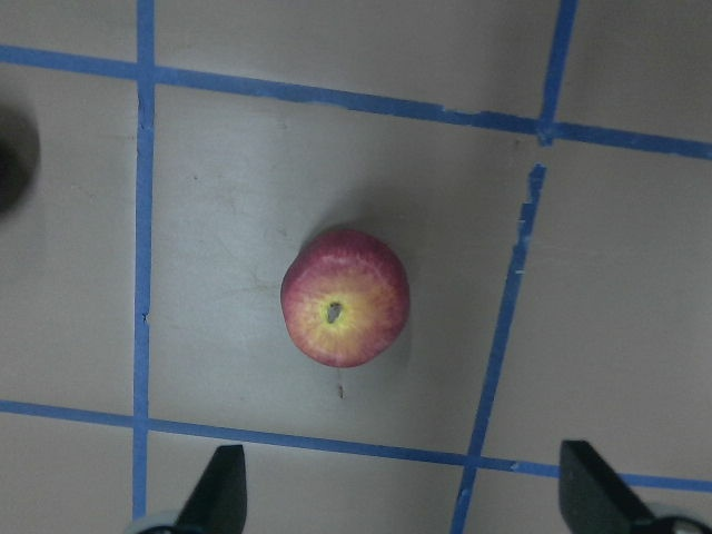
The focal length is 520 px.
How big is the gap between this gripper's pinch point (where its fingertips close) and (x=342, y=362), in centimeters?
12.8

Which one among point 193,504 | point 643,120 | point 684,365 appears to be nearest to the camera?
point 193,504

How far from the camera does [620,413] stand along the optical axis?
36.8 centimetres

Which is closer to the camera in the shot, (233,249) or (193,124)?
(193,124)

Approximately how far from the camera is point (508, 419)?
37.0 cm

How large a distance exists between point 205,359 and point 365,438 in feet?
0.42

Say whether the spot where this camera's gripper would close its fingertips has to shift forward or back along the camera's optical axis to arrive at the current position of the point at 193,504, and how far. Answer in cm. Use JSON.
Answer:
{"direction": "back", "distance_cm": 4.6}

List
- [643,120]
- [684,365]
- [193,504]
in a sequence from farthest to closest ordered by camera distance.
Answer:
[684,365] → [643,120] → [193,504]

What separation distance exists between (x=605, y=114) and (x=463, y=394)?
203 mm

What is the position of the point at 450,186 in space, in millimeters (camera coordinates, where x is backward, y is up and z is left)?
(-320, 51, -56)

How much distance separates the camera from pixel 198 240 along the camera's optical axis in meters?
0.33

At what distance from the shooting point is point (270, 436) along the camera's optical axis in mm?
374

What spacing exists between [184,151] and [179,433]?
200mm

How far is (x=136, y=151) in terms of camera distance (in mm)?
314

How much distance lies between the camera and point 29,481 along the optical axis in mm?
385

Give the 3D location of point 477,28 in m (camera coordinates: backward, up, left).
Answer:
(-0.294, 0.137, -0.068)

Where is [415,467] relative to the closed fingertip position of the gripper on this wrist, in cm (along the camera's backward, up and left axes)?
(-22.2, -9.0, -2.9)

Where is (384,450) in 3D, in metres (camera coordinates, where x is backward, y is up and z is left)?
(-0.377, -0.132, -0.019)

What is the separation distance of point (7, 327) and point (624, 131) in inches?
16.45

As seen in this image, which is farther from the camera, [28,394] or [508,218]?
[28,394]

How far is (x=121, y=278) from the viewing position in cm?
33.8

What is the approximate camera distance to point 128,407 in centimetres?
36.7

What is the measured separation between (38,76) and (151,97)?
0.219 feet

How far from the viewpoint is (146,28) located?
0.29 m

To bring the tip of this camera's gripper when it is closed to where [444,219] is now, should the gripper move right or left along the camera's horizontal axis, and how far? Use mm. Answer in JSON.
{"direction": "right", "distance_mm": 42}

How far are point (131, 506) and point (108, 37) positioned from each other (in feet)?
1.08

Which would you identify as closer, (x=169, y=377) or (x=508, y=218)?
(x=508, y=218)
